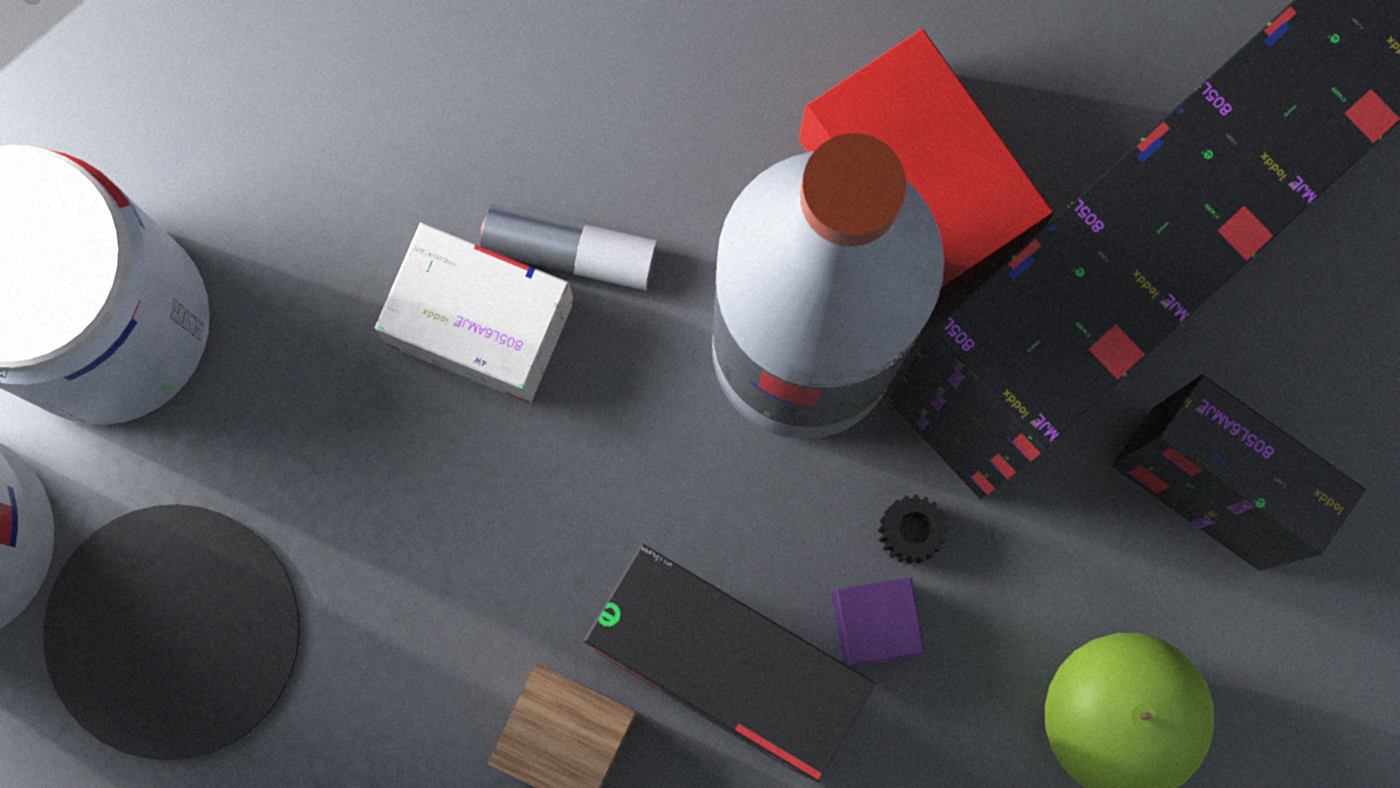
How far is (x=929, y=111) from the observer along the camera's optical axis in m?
0.942

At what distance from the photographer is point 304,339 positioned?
3.233ft

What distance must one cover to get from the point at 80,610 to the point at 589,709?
0.705 feet

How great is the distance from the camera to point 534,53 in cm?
100.3

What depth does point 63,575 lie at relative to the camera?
0.967 m

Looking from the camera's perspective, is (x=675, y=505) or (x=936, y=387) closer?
(x=936, y=387)

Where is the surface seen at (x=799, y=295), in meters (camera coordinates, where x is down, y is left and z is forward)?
(-0.031, -0.032, 0.763)

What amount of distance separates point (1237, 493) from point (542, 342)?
273 millimetres

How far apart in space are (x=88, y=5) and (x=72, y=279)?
0.674 ft

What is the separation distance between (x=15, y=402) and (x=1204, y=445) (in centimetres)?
47.8

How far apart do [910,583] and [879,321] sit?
0.194m

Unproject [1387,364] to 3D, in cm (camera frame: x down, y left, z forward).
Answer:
(-1.2, -28.4, 98.6)

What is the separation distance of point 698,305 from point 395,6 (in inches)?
7.10

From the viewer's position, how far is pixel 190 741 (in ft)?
3.145

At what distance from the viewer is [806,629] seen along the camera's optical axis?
0.970 m

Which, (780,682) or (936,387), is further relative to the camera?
(936,387)

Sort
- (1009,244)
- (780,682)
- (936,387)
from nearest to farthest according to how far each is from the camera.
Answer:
(780,682) → (936,387) → (1009,244)

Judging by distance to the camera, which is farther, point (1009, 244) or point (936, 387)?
point (1009, 244)

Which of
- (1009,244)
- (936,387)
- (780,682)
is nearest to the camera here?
(780,682)

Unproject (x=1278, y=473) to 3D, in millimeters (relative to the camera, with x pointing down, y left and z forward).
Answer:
(29, -213, 881)

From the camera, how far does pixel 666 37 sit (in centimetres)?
100.4

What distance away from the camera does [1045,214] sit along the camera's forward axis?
936mm

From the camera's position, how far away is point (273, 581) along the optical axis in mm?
968
